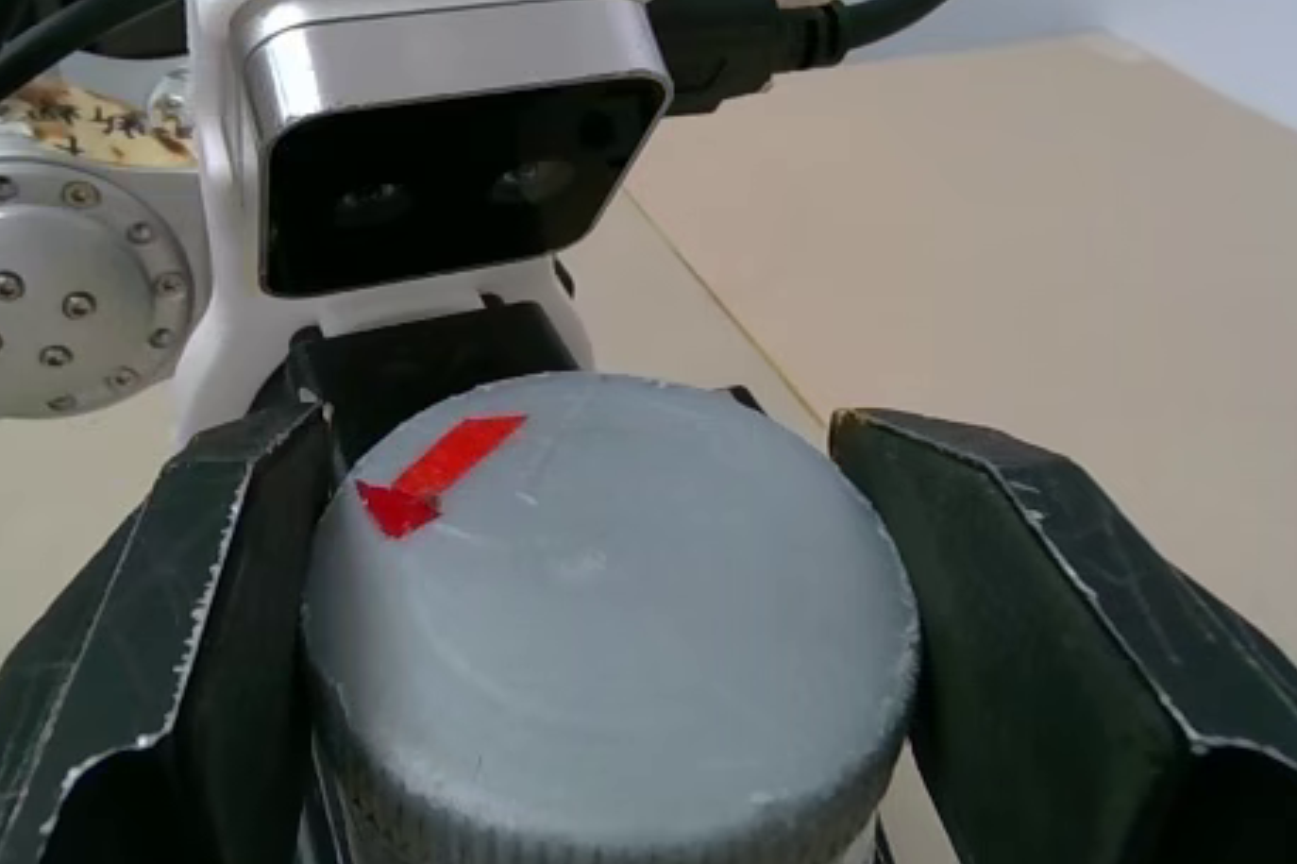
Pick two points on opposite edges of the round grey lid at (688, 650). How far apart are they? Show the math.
Real size ≈ 4.4 cm
Edge pixels: (307, 650), (916, 650)
Apparent size = 916 - 307 = 609 px
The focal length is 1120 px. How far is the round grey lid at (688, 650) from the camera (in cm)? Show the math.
Depth = focal length · real size / apparent size = 1120 · 4.4 / 609 = 8.1 cm
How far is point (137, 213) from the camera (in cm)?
18.3
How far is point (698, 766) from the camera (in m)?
0.07
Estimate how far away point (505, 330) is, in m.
0.15
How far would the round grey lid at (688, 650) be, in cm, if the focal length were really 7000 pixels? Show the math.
Depth = focal length · real size / apparent size = 7000 · 4.4 / 609 = 50.6 cm
